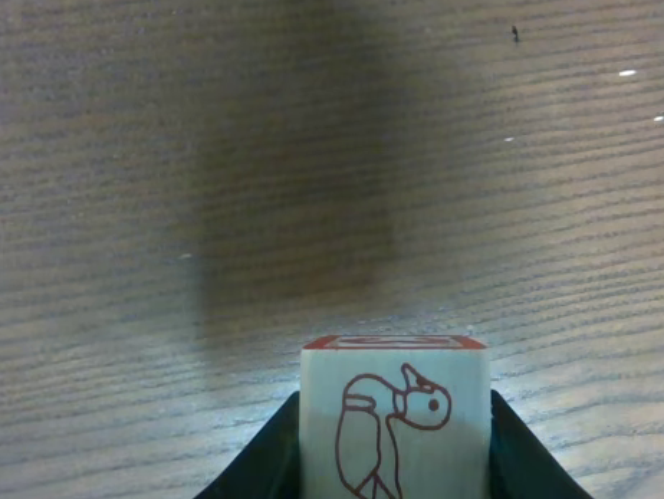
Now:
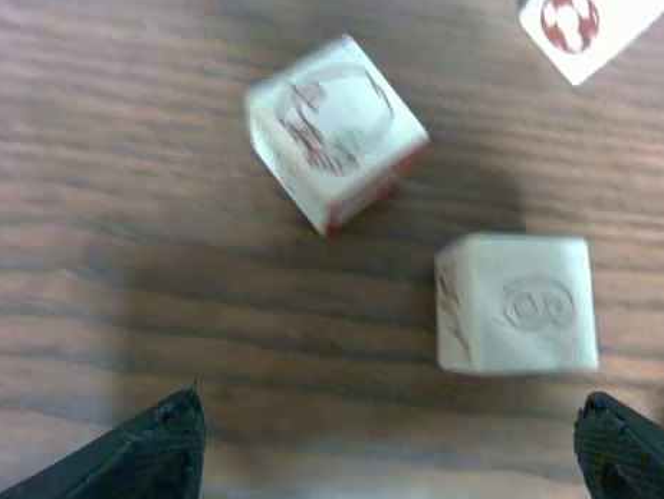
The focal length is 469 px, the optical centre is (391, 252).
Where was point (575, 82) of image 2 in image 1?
out of view
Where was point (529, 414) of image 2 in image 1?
out of view
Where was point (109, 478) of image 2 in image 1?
on the gripper
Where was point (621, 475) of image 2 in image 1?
on the gripper
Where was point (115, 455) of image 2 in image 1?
on the gripper
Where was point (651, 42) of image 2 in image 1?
out of view
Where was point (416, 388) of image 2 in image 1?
out of view
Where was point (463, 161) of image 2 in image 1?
out of view
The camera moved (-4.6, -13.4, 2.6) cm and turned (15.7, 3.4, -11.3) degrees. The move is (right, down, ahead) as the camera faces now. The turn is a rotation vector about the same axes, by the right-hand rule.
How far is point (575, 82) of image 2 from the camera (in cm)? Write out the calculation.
Same point in image 1: out of view, so can't triangulate
Estimated depth ≈ 15.7 cm
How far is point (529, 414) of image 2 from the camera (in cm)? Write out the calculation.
Same point in image 1: out of view, so can't triangulate
Estimated depth ≈ 13.5 cm
